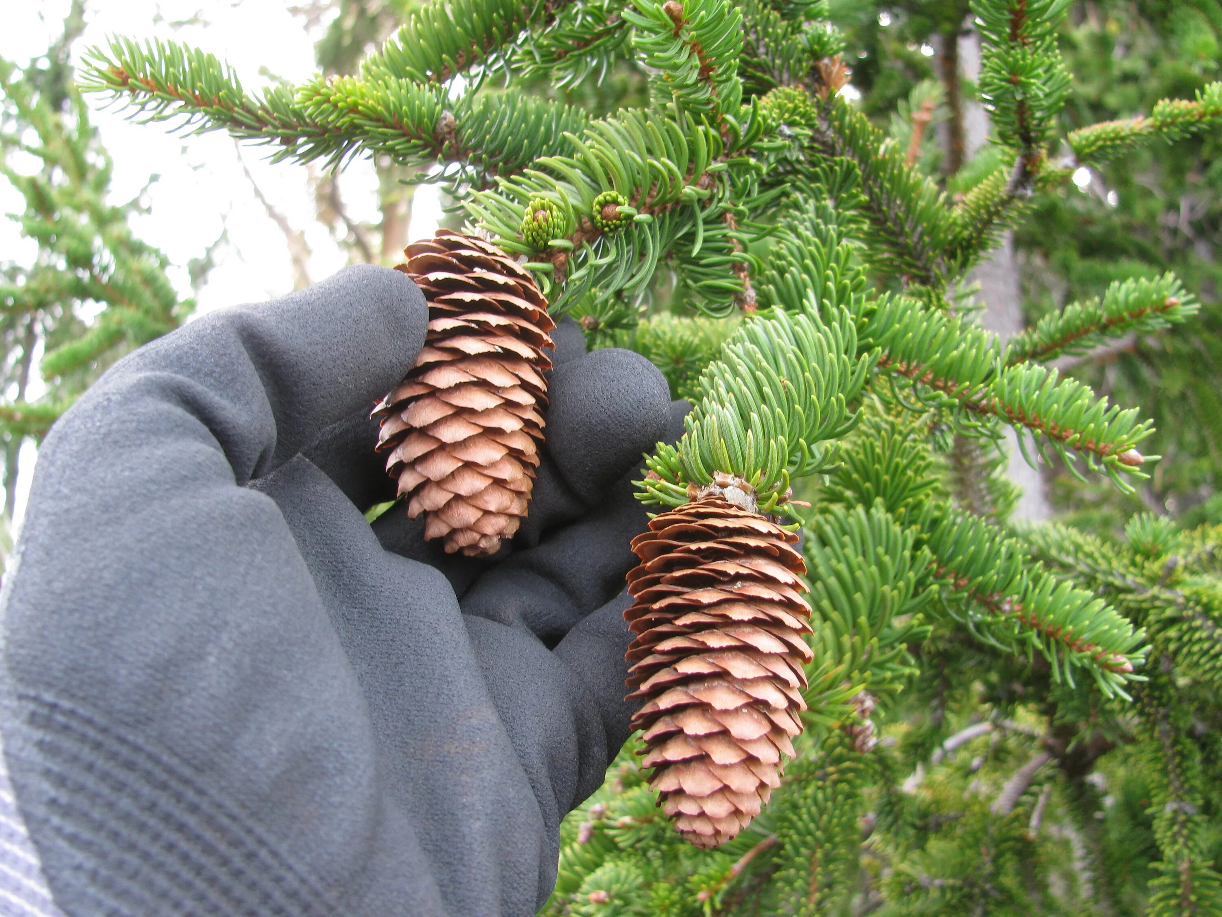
> Please, the length of the brown spruce cone at (717,662)? Give it in cm. Leave out the unit.
7
> Planning a pinch grasp: is the brown spruce cone at (717,662) narrower than the 7 centimeters finger gap? Yes or no?
yes
